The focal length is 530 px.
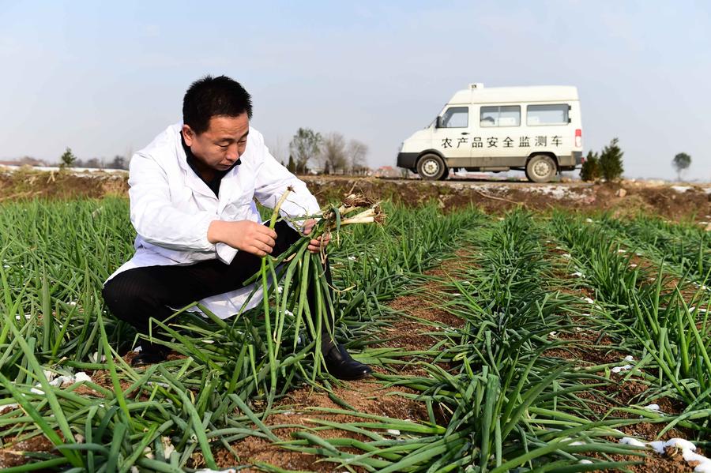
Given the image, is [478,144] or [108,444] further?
[478,144]

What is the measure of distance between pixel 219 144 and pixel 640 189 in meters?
8.75

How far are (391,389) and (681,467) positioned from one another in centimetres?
75

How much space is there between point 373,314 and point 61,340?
1118 mm

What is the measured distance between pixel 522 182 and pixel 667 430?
9.02m

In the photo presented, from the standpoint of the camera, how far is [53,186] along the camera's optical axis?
909cm

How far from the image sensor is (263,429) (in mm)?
1262

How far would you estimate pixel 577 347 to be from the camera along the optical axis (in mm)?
1936

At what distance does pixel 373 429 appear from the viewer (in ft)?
4.37

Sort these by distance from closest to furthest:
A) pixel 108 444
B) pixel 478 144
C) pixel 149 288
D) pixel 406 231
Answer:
1. pixel 108 444
2. pixel 149 288
3. pixel 406 231
4. pixel 478 144

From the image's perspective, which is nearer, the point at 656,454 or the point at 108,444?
the point at 108,444

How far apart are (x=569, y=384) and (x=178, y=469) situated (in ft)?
3.86

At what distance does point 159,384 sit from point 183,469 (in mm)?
331

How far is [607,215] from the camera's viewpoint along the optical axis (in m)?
5.84

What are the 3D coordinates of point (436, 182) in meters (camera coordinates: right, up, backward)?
(1.30, 0.87, -8.48)

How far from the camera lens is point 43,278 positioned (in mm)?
1598

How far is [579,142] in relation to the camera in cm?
1005

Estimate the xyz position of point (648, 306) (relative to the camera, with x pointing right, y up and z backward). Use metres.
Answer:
(1.22, -0.29, -2.20)

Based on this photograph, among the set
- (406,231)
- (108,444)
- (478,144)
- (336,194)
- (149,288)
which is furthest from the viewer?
(478,144)

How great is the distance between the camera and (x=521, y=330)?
1881 millimetres

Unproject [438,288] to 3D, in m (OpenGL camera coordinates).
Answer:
(0.42, -0.26, -2.68)

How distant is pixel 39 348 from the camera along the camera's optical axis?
5.43 ft
